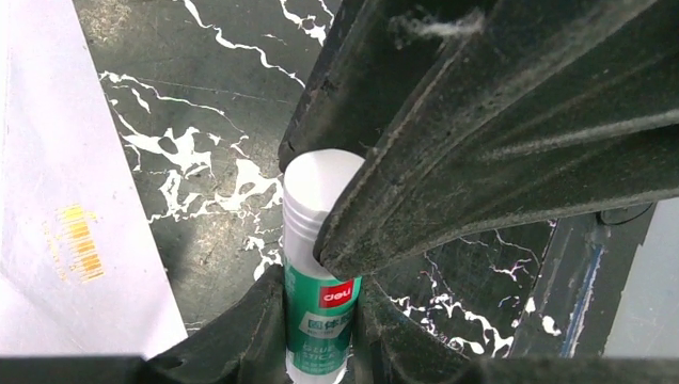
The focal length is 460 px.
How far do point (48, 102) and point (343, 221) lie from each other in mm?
165

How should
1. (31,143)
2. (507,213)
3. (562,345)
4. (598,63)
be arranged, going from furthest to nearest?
(562,345) > (31,143) > (507,213) > (598,63)

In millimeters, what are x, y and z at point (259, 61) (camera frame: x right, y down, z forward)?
(-41, -66, 238)

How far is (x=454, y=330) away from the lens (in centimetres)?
31.4

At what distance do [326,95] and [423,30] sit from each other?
0.021 metres

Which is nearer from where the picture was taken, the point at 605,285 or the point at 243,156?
the point at 243,156

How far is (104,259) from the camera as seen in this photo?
7.79 inches

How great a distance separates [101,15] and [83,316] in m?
0.131

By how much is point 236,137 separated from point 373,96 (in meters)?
0.149

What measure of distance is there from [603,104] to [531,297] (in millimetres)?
321

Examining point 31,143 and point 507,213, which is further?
point 31,143

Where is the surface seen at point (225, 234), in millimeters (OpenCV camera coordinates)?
(-57, 21, 229)

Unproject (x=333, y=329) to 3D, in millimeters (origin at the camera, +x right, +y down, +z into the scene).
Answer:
(-2, 36, 118)

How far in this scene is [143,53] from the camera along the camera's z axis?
0.685ft

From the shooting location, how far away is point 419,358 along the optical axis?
7.5cm

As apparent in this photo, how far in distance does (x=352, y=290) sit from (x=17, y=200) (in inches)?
5.93

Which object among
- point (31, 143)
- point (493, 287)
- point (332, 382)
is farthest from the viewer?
point (493, 287)

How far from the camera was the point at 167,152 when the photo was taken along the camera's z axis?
214 millimetres

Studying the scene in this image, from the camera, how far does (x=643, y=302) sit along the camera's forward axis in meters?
0.451

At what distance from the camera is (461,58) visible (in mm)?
62

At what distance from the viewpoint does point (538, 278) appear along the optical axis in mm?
362

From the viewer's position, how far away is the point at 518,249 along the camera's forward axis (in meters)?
0.348

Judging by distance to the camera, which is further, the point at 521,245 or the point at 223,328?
the point at 521,245
